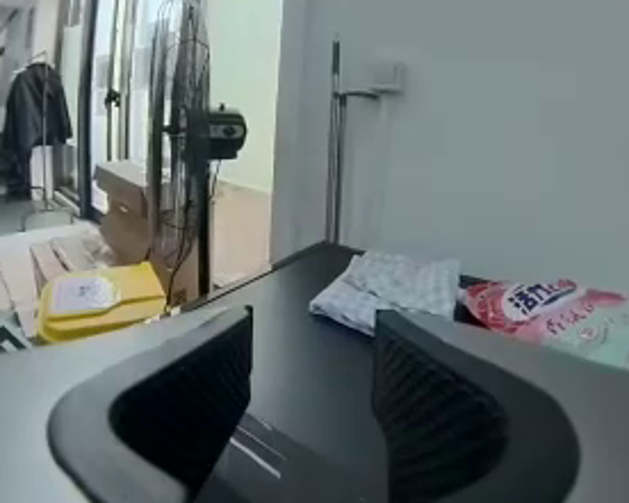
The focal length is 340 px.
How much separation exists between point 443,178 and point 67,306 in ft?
3.401

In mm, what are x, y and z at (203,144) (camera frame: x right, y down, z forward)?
(-294, -270, 851)

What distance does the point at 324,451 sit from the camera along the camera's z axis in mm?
282

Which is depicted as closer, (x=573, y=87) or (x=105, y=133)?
(x=573, y=87)

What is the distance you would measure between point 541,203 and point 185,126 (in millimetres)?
890

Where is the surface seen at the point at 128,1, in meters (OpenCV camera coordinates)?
(-1.271, -1.570, 1.706)

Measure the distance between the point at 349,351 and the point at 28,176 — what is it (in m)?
3.736

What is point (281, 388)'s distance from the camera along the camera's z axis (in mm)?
350

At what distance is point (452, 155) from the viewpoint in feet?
2.505

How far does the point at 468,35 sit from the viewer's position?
0.641 m

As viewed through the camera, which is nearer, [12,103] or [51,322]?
[51,322]

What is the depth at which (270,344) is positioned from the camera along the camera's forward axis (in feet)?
1.361

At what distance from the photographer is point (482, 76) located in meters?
0.660

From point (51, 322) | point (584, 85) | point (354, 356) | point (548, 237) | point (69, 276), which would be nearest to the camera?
point (354, 356)

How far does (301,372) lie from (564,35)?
793mm

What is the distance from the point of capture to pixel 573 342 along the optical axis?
0.324 meters

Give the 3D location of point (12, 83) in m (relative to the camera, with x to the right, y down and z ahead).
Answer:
(-2.389, -1.127, 1.955)

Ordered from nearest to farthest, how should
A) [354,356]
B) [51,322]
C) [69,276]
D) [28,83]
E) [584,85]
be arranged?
[354,356], [584,85], [51,322], [69,276], [28,83]

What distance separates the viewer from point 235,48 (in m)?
1.371

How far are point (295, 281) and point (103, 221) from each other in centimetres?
129.8

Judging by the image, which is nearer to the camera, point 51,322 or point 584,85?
point 584,85

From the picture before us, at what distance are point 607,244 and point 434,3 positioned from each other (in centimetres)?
68.8

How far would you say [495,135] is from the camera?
0.693 m
